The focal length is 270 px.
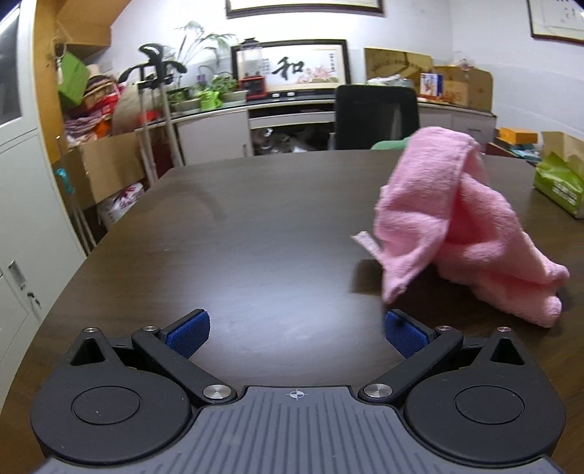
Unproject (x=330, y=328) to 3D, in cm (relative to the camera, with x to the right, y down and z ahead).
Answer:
(2.3, 5.7, 18.2)

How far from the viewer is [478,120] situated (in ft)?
4.496

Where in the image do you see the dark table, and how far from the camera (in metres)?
[256,237], 0.288 metres

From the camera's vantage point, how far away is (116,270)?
0.252 m

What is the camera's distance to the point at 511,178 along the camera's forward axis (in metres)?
0.428

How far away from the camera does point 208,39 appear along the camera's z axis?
1.407 m

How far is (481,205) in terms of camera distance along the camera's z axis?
168 mm

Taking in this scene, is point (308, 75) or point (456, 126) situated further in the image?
point (308, 75)

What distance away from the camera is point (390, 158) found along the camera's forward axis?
50.7 centimetres

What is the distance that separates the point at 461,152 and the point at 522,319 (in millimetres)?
149

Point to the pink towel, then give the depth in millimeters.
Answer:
[464, 222], 187 millimeters

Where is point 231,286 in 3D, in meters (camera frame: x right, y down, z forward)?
(-0.056, 0.034, 0.225)

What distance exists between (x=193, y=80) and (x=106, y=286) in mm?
1865

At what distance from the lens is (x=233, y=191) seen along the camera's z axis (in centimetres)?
40.6

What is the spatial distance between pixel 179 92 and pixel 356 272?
1.813m

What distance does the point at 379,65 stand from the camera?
1664 millimetres

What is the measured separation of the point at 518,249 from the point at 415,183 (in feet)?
0.322

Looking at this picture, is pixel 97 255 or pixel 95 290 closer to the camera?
pixel 95 290

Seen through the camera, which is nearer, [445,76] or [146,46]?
[146,46]
